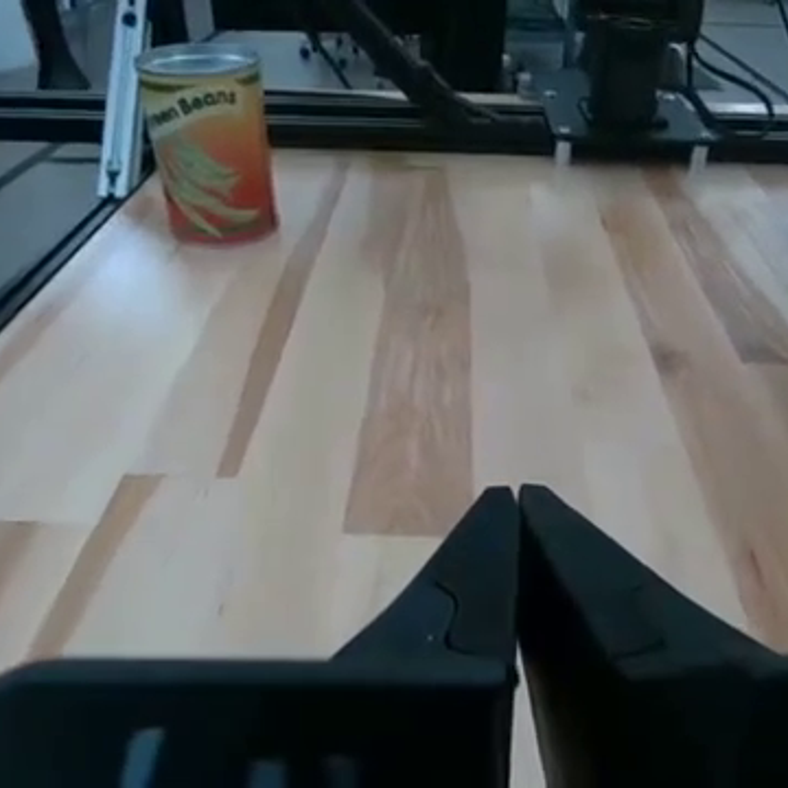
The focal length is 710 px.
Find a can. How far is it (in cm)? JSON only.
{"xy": [200, 77], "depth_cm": 37.8}
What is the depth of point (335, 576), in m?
0.24
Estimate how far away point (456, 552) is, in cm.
8.0
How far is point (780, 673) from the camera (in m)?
0.04
